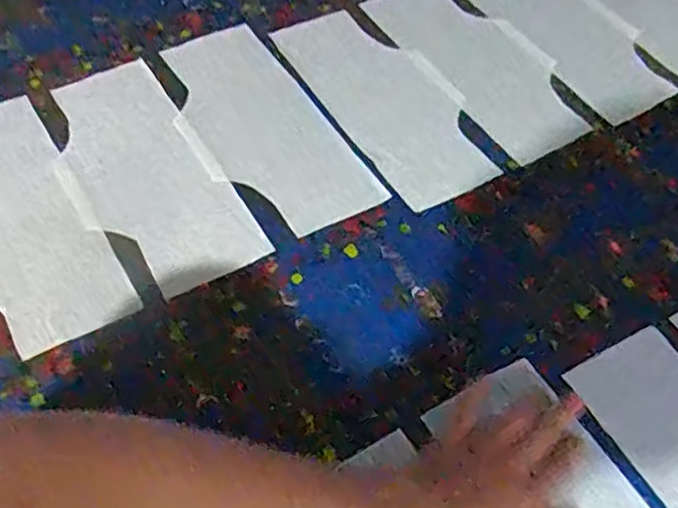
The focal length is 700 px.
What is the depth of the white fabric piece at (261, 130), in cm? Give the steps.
Edge pixels: (190, 40), (340, 221)
True size ~ 23.6 cm
Size in pixels = sqrt((340 - 190)**2 + (221 - 40)**2) = 235 px
Depth = focal length * true size / size in pixels = 700 * 23.6 / 235 = 70.3 cm
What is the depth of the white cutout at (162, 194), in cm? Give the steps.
Edge pixels: (73, 82), (211, 280)
True size ~ 23.4 cm
Size in pixels = sqrt((211 - 73)**2 + (280 - 82)**2) = 241 px
Depth = focal length * true size / size in pixels = 700 * 23.4 / 241 = 68.0 cm
